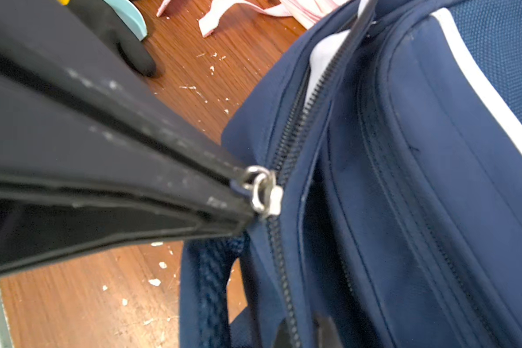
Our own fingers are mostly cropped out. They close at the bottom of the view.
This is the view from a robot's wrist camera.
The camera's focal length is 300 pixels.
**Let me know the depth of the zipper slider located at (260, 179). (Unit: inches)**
3.5 inches.

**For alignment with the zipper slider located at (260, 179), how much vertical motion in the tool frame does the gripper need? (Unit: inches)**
1.7 inches up.

